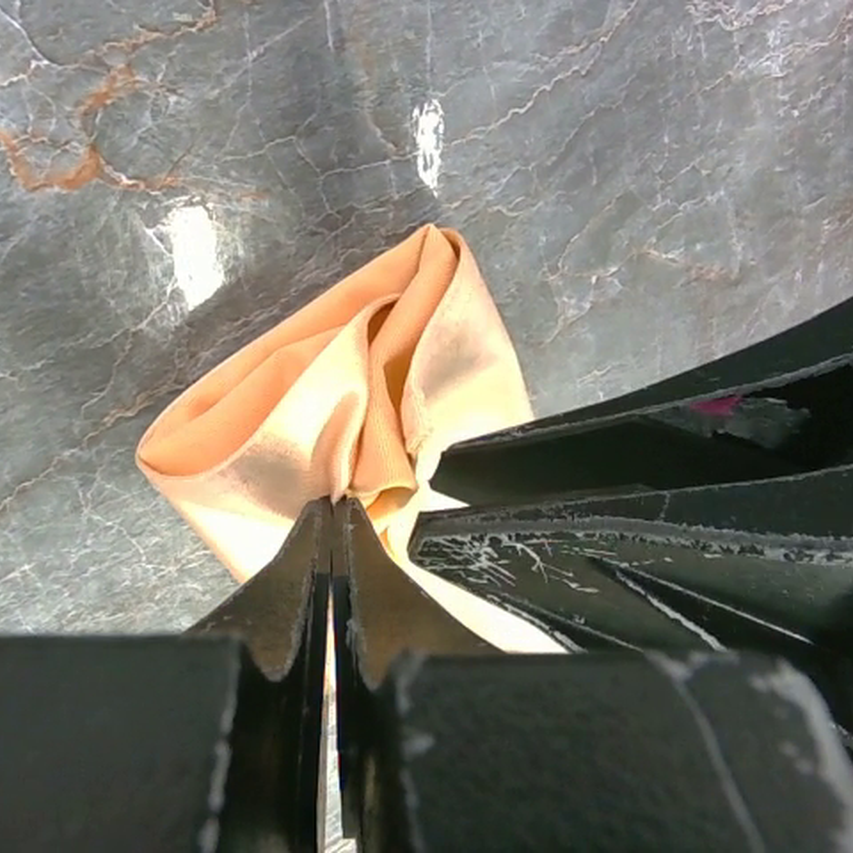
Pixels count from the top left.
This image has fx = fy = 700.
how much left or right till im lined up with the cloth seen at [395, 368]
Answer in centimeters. right 1.4 cm
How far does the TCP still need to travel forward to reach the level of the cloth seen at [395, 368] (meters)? 0.026 m
